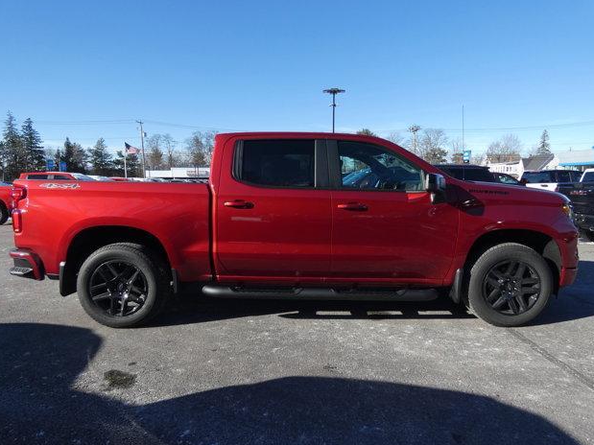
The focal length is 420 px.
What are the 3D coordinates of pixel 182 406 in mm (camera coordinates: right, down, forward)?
(-775, 1246, 2817)

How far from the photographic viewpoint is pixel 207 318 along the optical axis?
455 cm

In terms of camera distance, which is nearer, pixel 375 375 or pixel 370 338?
pixel 375 375

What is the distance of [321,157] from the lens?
165 inches

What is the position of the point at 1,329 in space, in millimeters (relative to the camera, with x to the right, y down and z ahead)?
(-2978, 1078, 4187)

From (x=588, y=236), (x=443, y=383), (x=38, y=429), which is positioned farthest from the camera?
(x=588, y=236)

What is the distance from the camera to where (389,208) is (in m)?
4.03

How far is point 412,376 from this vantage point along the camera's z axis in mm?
3255

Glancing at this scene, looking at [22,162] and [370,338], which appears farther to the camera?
[22,162]

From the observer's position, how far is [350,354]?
3.64 m

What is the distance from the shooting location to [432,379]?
3.21 m

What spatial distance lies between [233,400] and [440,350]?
193cm

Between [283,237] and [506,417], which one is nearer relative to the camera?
[506,417]

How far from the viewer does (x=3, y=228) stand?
13.4m

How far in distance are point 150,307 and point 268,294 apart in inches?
47.0

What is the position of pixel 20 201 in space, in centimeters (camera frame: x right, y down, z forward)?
(-280, -21, 421)

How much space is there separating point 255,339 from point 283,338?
0.27 metres

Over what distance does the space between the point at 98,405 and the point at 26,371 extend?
917 millimetres

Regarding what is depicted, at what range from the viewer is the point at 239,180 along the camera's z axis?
4.13 m

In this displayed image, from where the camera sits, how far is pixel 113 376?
323cm

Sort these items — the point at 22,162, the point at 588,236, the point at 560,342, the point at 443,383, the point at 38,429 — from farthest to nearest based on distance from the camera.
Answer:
the point at 22,162, the point at 588,236, the point at 560,342, the point at 443,383, the point at 38,429

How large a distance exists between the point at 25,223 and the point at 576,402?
198 inches

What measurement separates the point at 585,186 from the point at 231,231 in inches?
343
